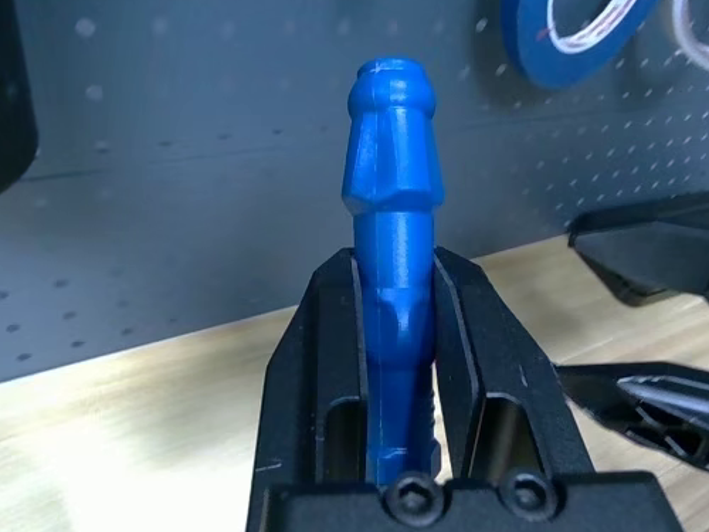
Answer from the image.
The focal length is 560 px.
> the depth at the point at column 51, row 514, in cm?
26.2 cm from the camera.
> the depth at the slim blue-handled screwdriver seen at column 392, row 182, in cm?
11.5 cm from the camera.
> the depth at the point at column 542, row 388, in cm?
8.5 cm from the camera.
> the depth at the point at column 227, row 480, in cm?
28.3 cm from the camera.
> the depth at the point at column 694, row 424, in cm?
14.0 cm from the camera.
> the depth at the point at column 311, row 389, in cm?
8.8 cm from the camera.
